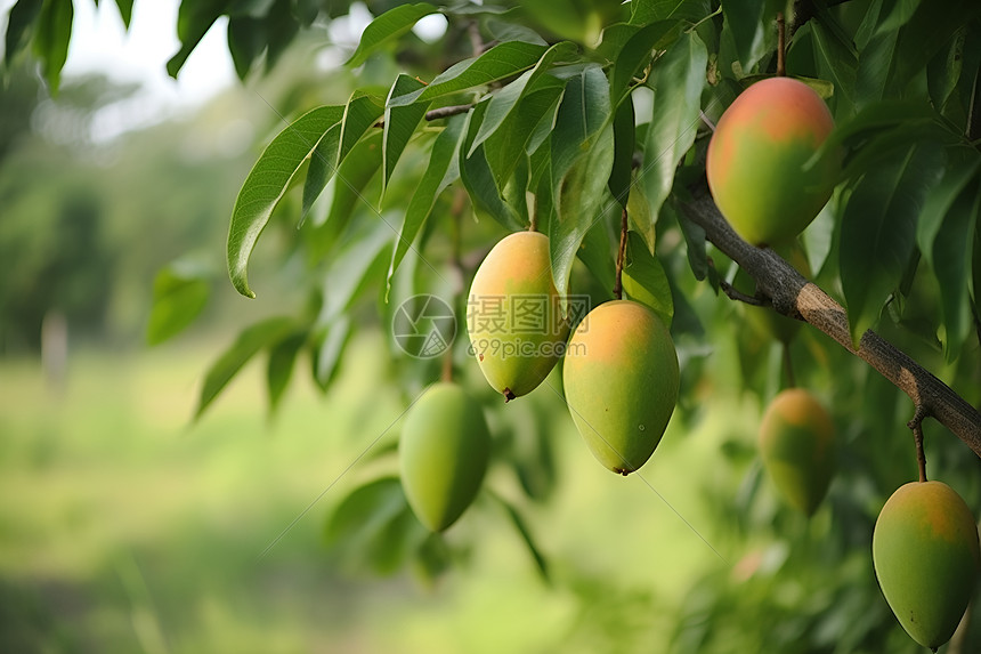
| more remote of the spot at (948, 239) and the fruit stem located at (621, 257) | the fruit stem located at (621, 257) |
| camera depth of the yellow-green mango located at (622, 382) | 90.5 centimetres |
| the sunlit leaf located at (270, 186) distance from viewpoint | 92.4 centimetres |
| the green leaf located at (882, 231) depth from viewpoint | 83.9 centimetres |
| camera range to the spot at (641, 389) | 90.8 centimetres |
| depth to the spot at (899, 533) | 95.0 centimetres |
| the spot at (731, 140) depth (from camera) | 85.0 centimetres |
